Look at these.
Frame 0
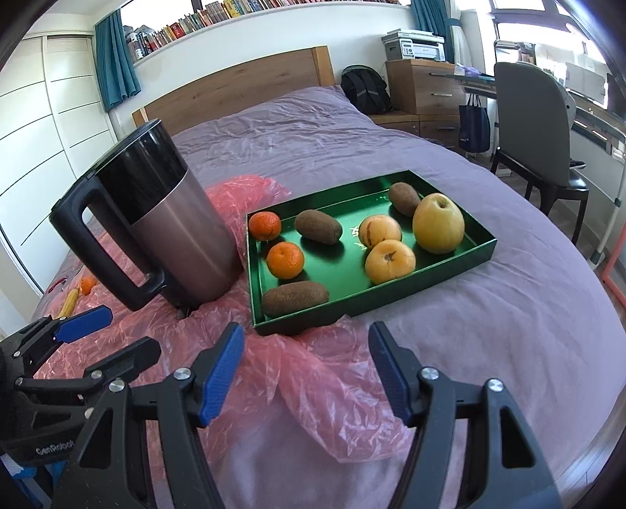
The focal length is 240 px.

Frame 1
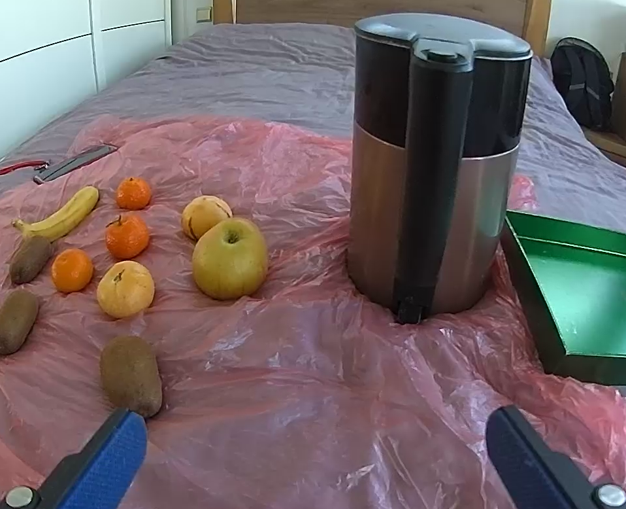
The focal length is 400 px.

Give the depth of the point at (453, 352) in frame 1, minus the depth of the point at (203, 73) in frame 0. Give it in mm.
-957 millimeters

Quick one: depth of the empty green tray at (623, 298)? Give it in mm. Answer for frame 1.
345 millimeters

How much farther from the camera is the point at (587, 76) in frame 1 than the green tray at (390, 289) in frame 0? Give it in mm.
1141 millimeters

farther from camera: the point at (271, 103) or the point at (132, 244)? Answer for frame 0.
the point at (271, 103)

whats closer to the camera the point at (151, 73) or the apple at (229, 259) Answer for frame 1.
the apple at (229, 259)

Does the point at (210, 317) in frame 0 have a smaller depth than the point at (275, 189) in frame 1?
yes

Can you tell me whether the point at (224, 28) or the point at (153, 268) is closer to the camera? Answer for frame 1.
the point at (153, 268)

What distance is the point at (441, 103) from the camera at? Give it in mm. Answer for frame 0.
1225 millimeters

